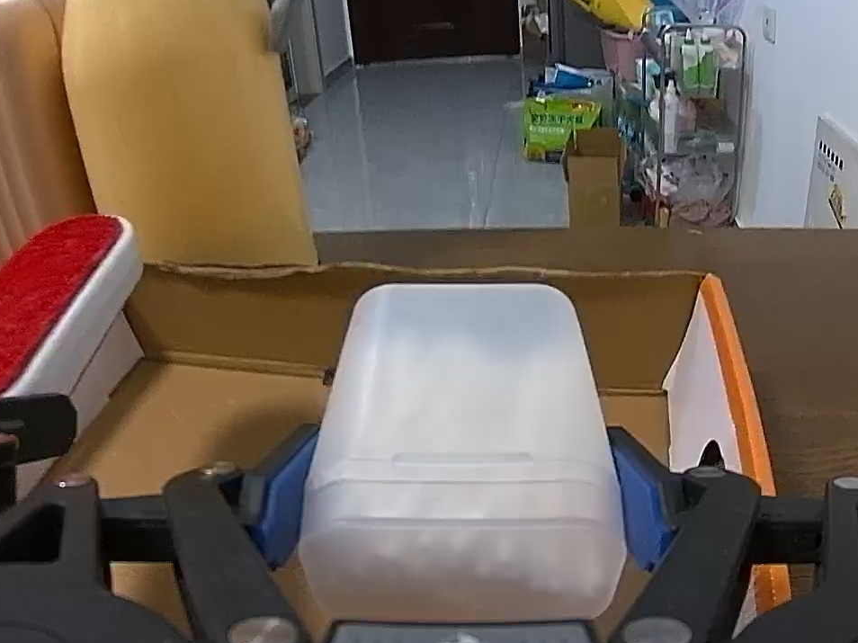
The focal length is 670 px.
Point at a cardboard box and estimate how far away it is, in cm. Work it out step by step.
Location: (594, 162)
Edges: (566, 177), (621, 178)
Span in the image = √((621 − 566)² + (178 − 177)²) = 55 px
Real span ≈ 16.8 cm
Distance = focal length × real span ÷ span in the image = 670 × 16.8 ÷ 55 = 204.7 cm
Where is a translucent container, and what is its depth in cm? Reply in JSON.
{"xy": [463, 495], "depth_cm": 10.9}
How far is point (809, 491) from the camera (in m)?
0.256
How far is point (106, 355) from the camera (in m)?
0.343
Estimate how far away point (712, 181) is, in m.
1.919
